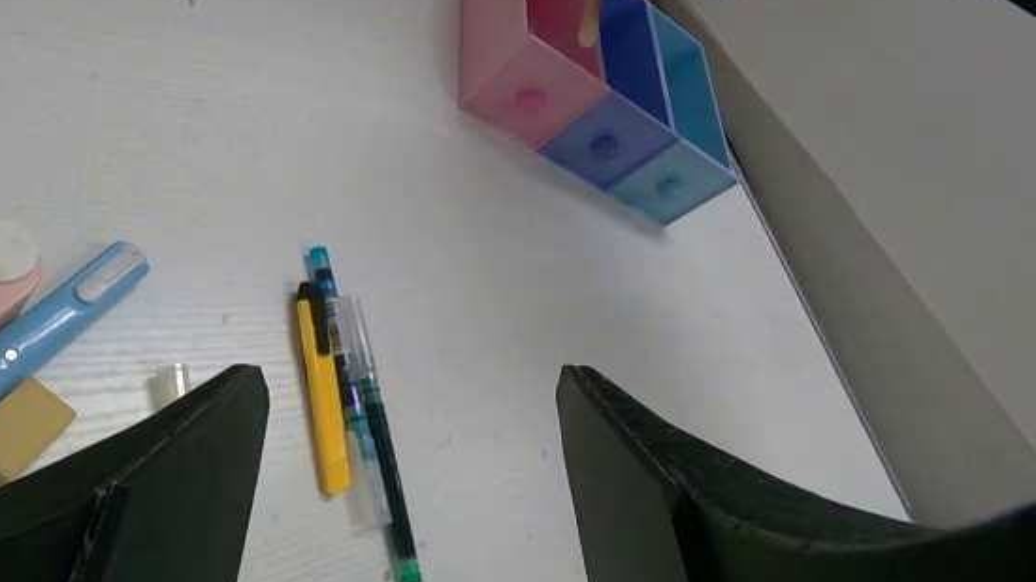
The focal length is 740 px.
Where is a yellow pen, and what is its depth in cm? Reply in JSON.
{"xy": [309, 302], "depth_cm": 35.5}
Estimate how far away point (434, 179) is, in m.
0.469
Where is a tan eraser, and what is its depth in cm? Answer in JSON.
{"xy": [4, 443], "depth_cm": 25.0}
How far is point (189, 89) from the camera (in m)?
0.379
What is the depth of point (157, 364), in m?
0.306
